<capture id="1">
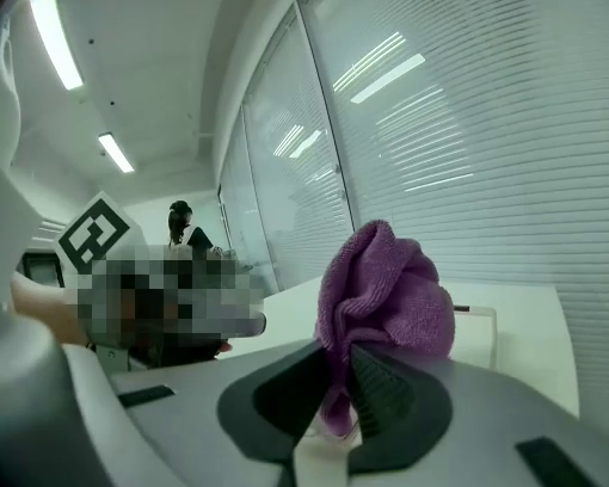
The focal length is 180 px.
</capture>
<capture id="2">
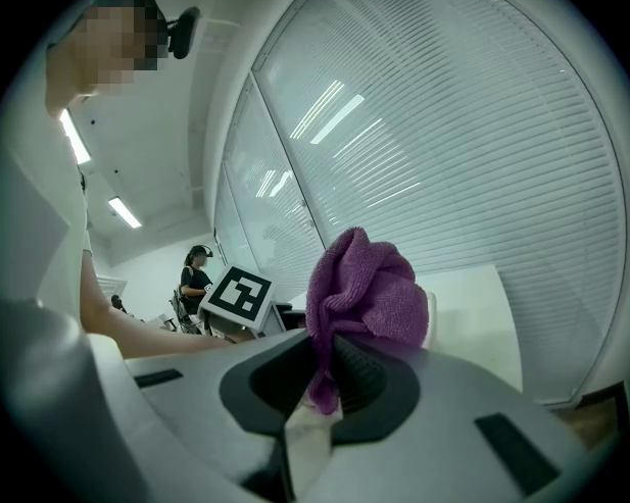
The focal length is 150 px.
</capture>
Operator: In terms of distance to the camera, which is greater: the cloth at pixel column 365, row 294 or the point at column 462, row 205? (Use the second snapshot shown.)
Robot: point at column 462, row 205
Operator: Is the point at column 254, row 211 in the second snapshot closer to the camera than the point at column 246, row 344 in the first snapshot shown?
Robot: No.
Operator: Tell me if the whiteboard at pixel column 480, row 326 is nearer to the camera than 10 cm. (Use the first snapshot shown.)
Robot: No.
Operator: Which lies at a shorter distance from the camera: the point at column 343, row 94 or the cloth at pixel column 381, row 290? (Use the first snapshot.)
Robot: cloth at pixel column 381, row 290
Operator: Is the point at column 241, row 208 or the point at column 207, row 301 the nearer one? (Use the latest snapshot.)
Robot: point at column 207, row 301
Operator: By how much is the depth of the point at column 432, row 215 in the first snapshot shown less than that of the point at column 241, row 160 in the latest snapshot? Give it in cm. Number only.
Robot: 75
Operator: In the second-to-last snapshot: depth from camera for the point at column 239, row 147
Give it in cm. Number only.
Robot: 183
